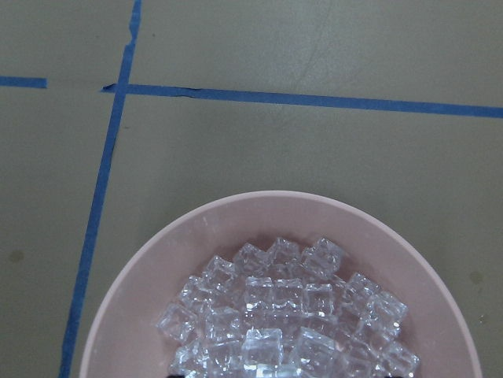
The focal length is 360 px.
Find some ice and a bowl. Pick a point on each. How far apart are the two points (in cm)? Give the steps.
Ice: pixel (177, 323), depth ≈ 24.8 cm
Bowl: pixel (124, 346), depth ≈ 21.9 cm
Offset across the image ≈ 2.6 cm
Depth offset = 24.8 - 21.9 = 2.9 cm
Distance = √(offset across the image² + depth offset²) = √(2.6² + 2.9²) = 3.9 cm
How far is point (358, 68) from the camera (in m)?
0.331
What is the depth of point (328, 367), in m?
0.230
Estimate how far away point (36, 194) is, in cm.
31.3
